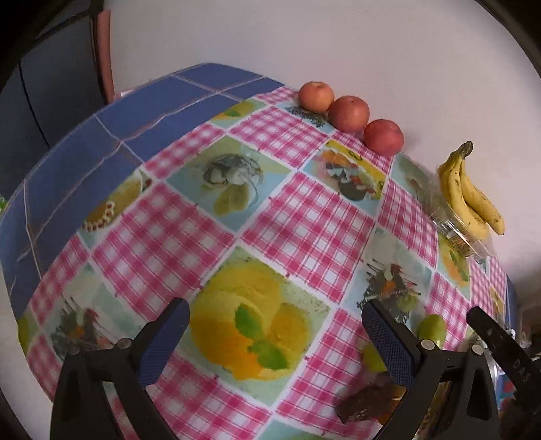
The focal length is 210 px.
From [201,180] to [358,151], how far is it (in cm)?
26.8

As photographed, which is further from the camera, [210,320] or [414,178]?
[414,178]

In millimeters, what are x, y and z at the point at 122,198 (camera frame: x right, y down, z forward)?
(-185, -48, 200)

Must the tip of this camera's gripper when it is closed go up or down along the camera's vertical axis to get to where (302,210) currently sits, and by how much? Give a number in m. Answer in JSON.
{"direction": "up", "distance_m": 0.067}

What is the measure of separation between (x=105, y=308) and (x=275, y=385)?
180 mm

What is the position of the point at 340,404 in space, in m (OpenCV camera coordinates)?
(0.067, 0.167, 0.151)

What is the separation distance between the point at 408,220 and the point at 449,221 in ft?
0.300

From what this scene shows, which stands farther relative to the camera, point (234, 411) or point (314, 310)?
point (314, 310)

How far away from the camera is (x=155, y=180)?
0.220 meters

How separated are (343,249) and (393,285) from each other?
0.265ft

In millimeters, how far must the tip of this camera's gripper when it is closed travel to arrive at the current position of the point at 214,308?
75

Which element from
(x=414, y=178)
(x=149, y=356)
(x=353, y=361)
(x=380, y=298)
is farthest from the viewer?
(x=414, y=178)

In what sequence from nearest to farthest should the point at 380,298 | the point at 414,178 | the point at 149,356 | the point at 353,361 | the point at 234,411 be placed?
the point at 149,356 → the point at 234,411 → the point at 353,361 → the point at 380,298 → the point at 414,178

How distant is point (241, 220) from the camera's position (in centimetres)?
22.0

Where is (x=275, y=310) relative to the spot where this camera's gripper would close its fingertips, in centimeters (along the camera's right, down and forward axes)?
(0.2, 3.3, 5.5)

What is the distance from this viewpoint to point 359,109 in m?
0.300

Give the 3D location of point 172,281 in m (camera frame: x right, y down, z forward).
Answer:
(-0.096, 0.040, 0.177)

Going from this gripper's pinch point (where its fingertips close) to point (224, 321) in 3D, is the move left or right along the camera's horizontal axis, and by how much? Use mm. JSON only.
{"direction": "left", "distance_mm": 44}

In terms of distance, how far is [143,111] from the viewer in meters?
0.280

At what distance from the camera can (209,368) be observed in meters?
0.150

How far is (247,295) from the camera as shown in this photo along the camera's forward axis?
187 mm

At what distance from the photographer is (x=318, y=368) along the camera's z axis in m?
0.167

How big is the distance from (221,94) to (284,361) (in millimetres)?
451

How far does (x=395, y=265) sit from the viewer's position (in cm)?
23.1

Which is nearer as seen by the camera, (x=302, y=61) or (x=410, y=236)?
(x=410, y=236)

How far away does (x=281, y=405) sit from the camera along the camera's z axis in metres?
0.144

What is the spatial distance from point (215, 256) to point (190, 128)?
21.7 centimetres
